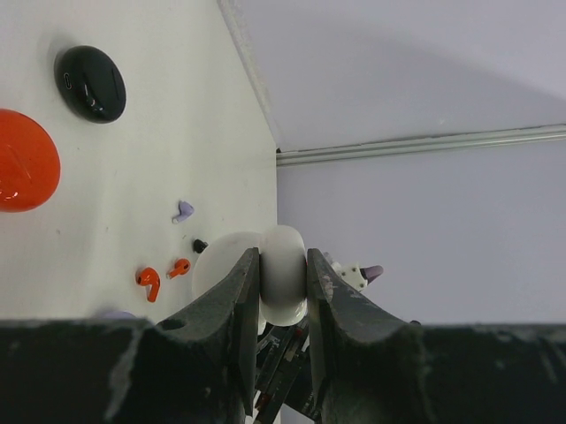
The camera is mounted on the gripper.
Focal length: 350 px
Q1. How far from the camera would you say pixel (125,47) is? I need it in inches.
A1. 11.2 in

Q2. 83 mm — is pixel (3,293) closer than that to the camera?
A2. nope

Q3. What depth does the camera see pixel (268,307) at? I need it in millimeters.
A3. 139 mm

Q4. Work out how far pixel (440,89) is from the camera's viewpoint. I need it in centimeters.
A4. 75.6 cm

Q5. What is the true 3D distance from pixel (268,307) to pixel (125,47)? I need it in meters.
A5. 0.262 m

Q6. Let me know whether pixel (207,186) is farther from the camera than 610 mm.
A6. nope

